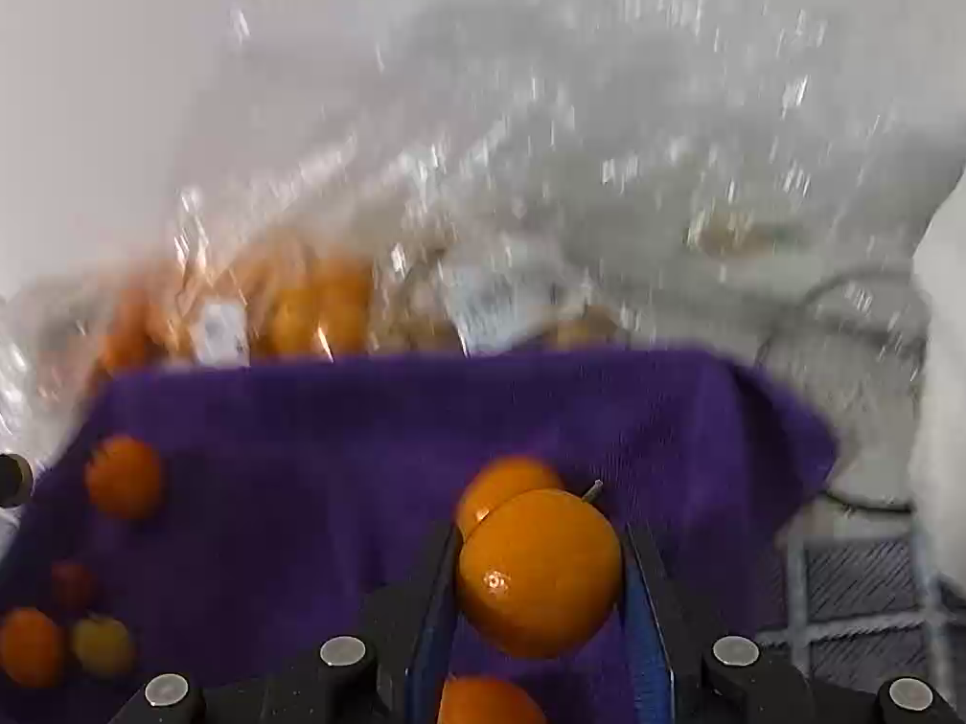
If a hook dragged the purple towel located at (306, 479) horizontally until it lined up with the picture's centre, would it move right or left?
right

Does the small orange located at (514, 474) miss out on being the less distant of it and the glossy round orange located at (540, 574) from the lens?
yes

